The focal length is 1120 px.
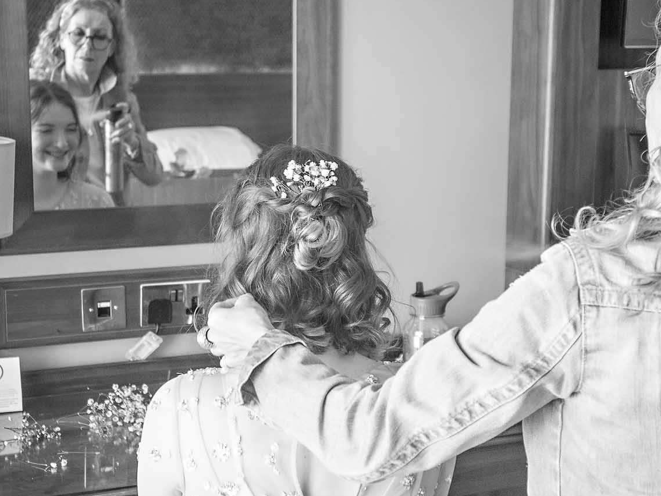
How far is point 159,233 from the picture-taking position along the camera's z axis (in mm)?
2346

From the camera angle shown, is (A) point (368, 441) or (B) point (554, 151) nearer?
(A) point (368, 441)

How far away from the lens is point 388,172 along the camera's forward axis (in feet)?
8.25

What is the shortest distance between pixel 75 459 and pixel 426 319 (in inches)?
31.9

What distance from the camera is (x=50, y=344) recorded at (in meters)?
2.30

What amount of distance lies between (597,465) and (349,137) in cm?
151

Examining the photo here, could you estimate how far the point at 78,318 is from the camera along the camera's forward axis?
2300mm

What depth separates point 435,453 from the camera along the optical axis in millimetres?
1066

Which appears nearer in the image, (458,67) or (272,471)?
(272,471)

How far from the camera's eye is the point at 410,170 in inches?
99.8

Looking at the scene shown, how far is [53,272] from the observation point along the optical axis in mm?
2292

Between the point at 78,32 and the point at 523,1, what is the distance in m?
0.97

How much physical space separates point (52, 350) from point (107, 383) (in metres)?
0.13

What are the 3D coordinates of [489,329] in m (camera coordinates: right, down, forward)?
(0.15, 0.08, 1.03)

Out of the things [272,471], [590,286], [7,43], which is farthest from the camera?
[7,43]

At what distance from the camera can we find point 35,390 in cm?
228

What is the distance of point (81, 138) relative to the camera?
2.24 meters

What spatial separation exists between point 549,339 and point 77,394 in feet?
4.87

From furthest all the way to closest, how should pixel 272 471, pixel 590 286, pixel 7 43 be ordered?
pixel 7 43 > pixel 272 471 > pixel 590 286

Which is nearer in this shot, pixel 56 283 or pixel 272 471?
pixel 272 471

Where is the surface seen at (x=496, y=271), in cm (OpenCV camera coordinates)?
(39, 6, 265)

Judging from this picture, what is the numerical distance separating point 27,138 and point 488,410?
1.42 meters

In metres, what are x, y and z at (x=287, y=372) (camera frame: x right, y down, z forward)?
(-0.04, 0.13, 1.14)
